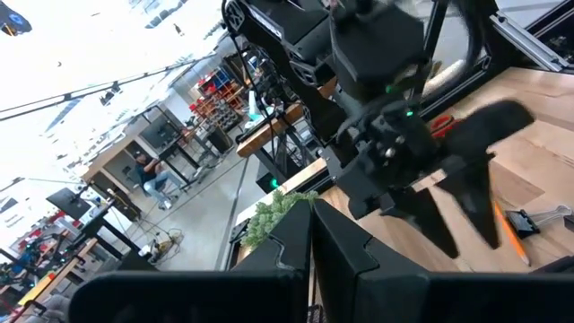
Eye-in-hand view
> What do the fingertips have to move, sideways, up/down and forward/back, to reach the pencil at (515, 240)?
1: 241 millimetres right, 134 millimetres up, 175 millimetres forward
2: 241 millimetres left, 134 millimetres down, 175 millimetres forward
3: 241 millimetres left, 134 millimetres up, 175 millimetres forward
4: 241 millimetres right, 134 millimetres down, 175 millimetres forward
4
